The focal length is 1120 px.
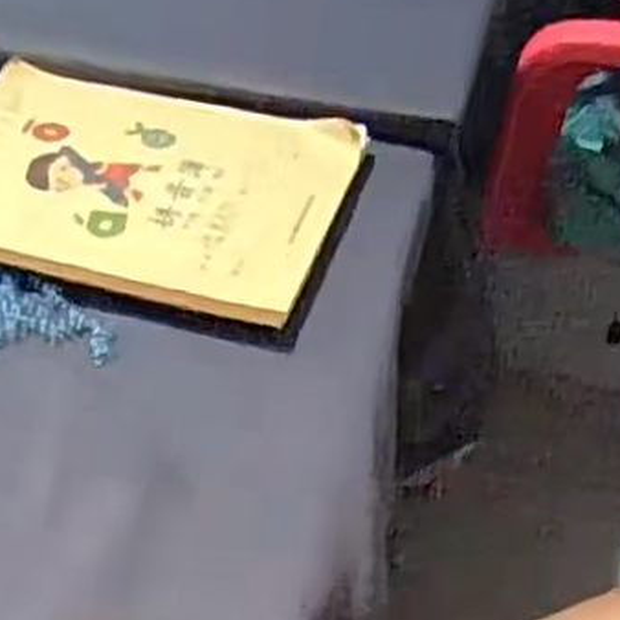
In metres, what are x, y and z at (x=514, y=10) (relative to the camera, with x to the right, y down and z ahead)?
(0.148, -0.217, 0.807)

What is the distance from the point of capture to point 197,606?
1.509 feet

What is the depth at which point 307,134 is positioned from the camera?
59.1cm

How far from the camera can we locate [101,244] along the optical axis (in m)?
0.541

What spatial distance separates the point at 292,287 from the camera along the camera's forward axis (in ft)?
1.717

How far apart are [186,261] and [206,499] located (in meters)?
0.118

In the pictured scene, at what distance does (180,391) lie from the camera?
0.494 metres

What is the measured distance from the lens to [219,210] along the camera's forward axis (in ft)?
1.827

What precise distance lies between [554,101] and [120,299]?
15.32 inches

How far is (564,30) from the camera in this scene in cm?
71.1

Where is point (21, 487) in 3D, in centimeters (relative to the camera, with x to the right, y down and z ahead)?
(-11.9, 7.3, 46.6)

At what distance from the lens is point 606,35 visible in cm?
70.5

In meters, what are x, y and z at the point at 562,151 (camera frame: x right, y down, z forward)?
(0.181, -0.114, 0.800)

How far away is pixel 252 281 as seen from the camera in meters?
0.522

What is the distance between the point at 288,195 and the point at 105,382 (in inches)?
5.41

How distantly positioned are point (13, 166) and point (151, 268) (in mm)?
111

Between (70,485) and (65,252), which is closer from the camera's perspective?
(70,485)

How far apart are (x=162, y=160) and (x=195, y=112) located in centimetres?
3.5

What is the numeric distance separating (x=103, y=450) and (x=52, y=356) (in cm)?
5.5
